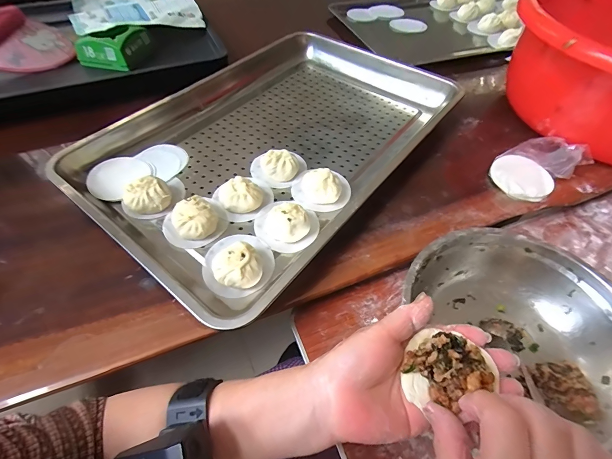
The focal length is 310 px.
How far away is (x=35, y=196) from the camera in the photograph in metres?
0.447

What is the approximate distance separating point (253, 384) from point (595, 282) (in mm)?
389

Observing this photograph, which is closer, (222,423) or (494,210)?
(222,423)

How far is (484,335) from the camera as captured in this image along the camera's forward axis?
25.1 cm

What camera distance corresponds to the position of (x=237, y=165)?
498 mm

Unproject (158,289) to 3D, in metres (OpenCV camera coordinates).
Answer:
(-0.175, 0.072, 0.373)

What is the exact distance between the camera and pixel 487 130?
0.570m

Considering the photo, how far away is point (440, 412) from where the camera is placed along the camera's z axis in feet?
0.700

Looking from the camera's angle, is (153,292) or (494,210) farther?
(494,210)

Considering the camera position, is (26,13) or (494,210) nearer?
(494,210)

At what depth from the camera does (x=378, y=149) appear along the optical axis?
1.726 feet

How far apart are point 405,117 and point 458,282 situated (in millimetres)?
321

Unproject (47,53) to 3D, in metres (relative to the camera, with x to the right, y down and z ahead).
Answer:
(-0.477, -0.324, 0.581)

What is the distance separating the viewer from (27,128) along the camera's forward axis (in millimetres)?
516

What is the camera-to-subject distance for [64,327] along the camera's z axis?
345mm

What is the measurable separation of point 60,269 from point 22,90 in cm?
31.0

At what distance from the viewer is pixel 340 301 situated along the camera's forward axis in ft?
1.356

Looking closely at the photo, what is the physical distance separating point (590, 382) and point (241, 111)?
24.13 inches

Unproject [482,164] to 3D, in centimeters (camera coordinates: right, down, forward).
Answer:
(28.9, -10.7, 51.6)

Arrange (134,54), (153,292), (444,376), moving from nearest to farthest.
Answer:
(444,376)
(153,292)
(134,54)

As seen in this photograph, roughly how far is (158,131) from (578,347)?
63.3 cm

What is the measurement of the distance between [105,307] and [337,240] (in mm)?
288

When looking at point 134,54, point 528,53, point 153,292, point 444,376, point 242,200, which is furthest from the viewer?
point 134,54
